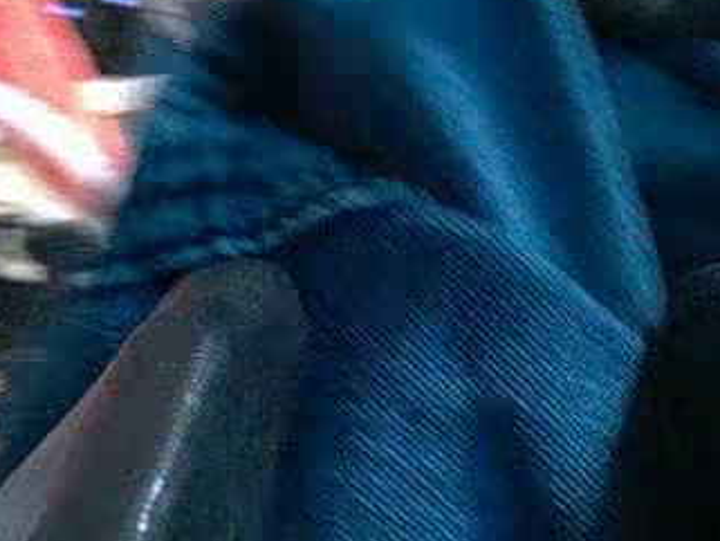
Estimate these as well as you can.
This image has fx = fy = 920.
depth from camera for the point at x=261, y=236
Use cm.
The depth is 10.9 centimetres.

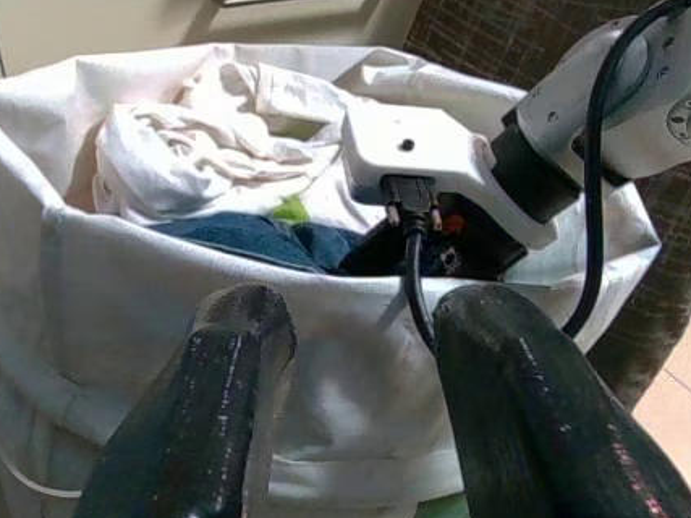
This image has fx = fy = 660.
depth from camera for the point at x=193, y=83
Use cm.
The depth is 45.6 centimetres.

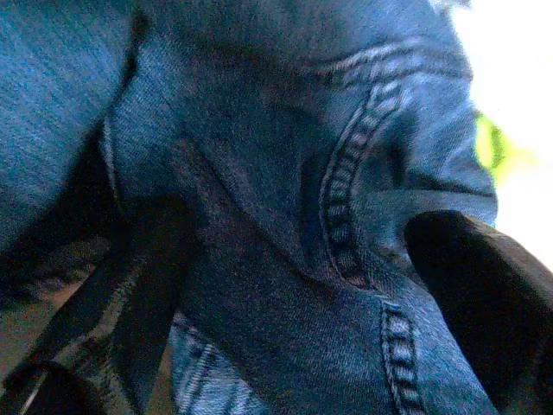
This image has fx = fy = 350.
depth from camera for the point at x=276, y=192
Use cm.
The depth is 10.4 centimetres.

